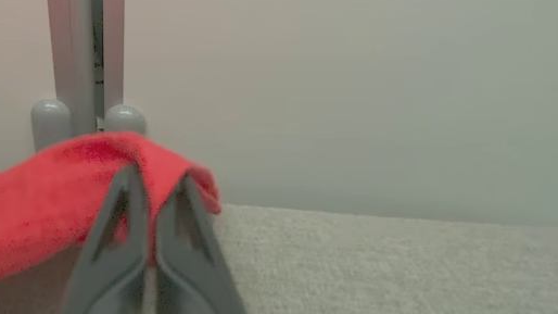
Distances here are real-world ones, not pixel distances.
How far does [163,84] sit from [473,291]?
12.56 inches

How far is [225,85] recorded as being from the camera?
1.553ft

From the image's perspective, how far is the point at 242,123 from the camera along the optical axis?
501 mm

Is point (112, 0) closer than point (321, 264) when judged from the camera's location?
No

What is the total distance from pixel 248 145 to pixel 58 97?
0.612ft

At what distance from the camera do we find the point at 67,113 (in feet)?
1.559

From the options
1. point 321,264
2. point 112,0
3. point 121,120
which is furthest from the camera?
point 121,120

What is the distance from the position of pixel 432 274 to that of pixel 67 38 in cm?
34.8

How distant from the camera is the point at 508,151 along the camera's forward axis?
53.5 cm

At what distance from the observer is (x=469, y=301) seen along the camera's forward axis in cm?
22.6

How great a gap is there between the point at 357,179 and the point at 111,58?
0.265 meters

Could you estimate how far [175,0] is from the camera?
42.0 centimetres

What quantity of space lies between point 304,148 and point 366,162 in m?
0.061

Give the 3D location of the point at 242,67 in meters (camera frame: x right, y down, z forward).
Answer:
(-0.032, -0.078, 0.464)

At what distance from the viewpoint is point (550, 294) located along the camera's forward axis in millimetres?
242

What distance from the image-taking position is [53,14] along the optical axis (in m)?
0.418

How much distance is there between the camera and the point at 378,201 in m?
0.568

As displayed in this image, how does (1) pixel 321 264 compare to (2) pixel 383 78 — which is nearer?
(1) pixel 321 264

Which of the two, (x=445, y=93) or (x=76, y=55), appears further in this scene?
(x=445, y=93)

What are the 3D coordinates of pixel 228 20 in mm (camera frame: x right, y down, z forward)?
(-41, -112, 435)

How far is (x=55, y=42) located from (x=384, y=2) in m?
0.272

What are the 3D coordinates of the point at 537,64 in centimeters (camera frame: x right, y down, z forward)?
(20.5, -7.5, 48.1)

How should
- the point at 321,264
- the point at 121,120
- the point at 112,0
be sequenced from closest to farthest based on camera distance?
the point at 321,264 < the point at 112,0 < the point at 121,120
